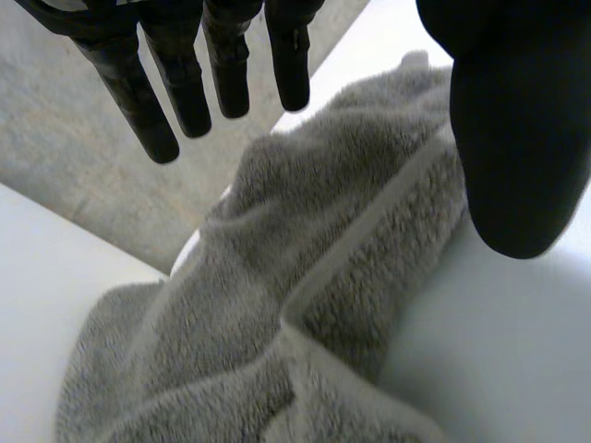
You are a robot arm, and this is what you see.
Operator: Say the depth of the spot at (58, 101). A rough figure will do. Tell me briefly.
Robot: Looking through the camera, the spot at (58, 101) is about 42cm away.
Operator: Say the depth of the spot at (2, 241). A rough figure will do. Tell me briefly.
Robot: Looking through the camera, the spot at (2, 241) is about 38cm away.
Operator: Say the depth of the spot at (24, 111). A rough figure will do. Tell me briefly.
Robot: Looking through the camera, the spot at (24, 111) is about 41cm away.
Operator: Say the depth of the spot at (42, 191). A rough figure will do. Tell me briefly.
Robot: Looking through the camera, the spot at (42, 191) is about 44cm away.
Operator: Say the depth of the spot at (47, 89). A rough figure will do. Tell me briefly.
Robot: Looking through the camera, the spot at (47, 89) is about 41cm away.
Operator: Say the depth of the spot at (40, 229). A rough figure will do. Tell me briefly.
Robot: Looking through the camera, the spot at (40, 229) is about 42cm away.
